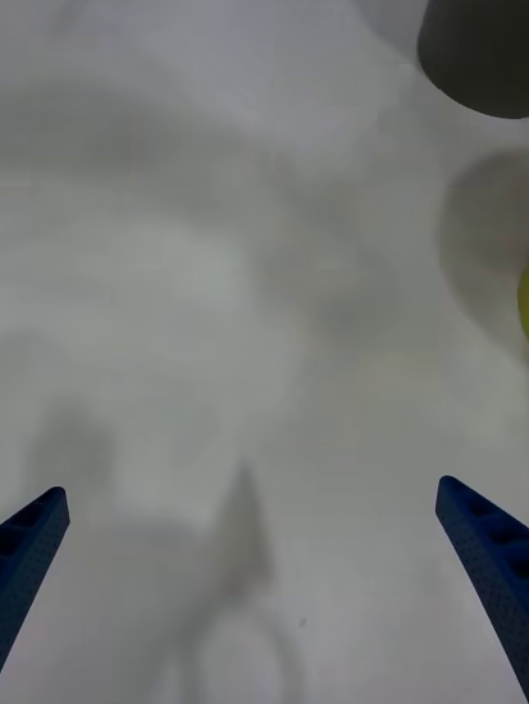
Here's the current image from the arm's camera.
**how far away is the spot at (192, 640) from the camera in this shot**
0.281 metres

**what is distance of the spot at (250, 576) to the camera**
0.299 metres

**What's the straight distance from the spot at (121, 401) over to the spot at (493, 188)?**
0.380 metres

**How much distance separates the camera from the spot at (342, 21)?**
0.529 metres

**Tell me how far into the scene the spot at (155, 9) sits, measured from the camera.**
0.489 metres

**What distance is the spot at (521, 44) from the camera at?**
0.436 metres

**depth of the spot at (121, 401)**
0.326 metres

